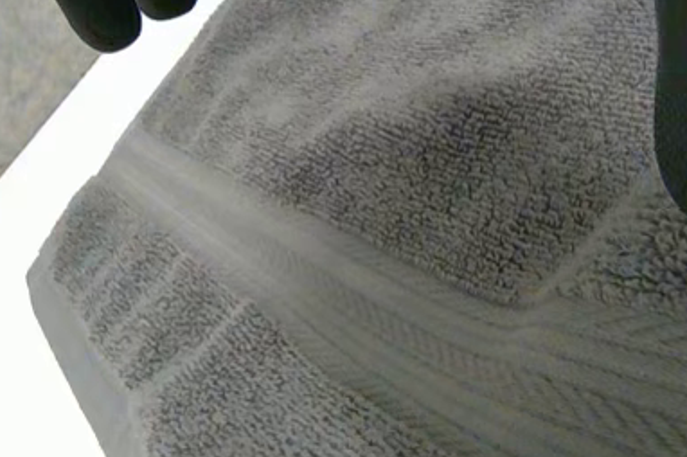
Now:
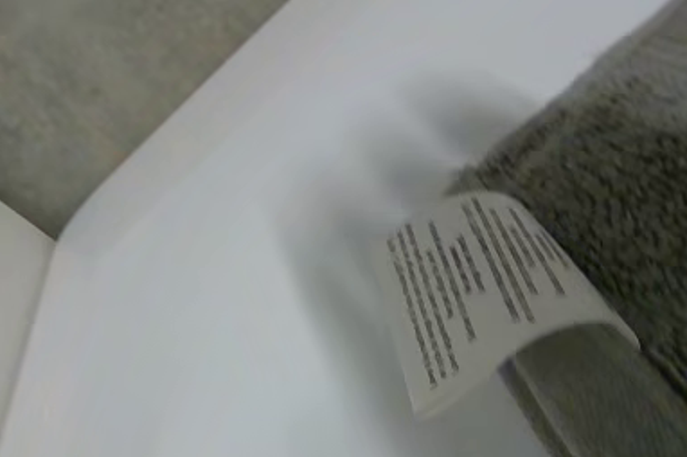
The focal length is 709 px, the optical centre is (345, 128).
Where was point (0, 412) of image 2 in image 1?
out of view
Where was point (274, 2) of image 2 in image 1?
[30, 127]
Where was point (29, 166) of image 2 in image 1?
out of view
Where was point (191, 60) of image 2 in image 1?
out of view
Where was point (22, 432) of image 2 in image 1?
out of view
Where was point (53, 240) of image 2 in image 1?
out of view
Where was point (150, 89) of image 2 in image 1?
out of view
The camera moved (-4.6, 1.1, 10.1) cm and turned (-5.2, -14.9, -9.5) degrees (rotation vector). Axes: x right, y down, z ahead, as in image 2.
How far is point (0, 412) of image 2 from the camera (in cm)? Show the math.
Same point in image 1: out of view, so can't triangulate
Depth by eye: about 38.7 cm
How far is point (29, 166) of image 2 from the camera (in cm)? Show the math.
Same point in image 1: out of view, so can't triangulate
Depth by eye: about 57.4 cm
